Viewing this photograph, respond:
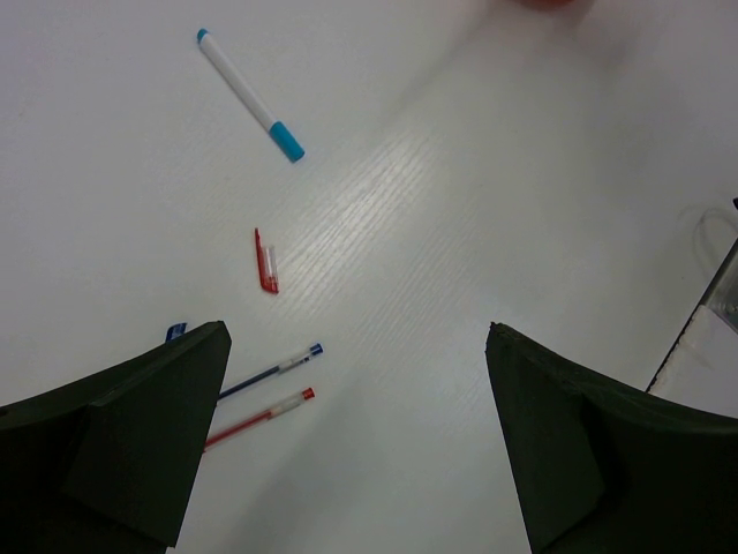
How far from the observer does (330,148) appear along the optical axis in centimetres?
36.3

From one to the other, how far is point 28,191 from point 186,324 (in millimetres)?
142

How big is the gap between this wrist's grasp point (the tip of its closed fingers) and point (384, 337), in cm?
20.6

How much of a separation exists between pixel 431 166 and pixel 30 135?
29.8cm

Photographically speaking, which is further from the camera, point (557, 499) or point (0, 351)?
point (0, 351)

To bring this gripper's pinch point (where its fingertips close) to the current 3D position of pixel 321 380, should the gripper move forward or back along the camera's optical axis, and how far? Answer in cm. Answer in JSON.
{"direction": "forward", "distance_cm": 18.9}

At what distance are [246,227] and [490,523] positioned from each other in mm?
298

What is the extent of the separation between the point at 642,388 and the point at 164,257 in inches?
16.21

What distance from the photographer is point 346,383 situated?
13.48 inches

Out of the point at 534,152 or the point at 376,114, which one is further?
the point at 534,152

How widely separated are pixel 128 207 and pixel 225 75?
125mm

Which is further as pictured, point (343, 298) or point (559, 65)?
point (559, 65)

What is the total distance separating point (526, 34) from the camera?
418 mm

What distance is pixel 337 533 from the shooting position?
327 millimetres

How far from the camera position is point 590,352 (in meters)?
0.390

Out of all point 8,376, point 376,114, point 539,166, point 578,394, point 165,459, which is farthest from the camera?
point 539,166

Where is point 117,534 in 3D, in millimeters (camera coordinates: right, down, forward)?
(-50, 50, 88)

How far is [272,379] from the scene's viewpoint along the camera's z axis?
13.03 inches

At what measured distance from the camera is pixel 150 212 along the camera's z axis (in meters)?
0.327

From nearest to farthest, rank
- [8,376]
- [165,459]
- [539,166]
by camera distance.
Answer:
[165,459] → [8,376] → [539,166]

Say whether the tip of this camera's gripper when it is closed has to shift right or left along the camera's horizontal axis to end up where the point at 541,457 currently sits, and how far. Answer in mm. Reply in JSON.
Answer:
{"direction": "right", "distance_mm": 45}

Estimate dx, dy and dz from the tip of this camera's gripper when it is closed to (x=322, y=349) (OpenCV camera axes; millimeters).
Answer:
(-32, 35, 192)

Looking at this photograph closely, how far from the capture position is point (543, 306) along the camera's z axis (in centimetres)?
38.6

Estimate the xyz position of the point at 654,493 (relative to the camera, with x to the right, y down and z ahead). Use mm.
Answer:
(38, 29, 61)

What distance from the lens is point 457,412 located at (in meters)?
0.358

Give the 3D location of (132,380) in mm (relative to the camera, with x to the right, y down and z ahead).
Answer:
(-51, 22, 95)

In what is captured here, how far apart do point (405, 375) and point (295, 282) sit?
11.1 centimetres
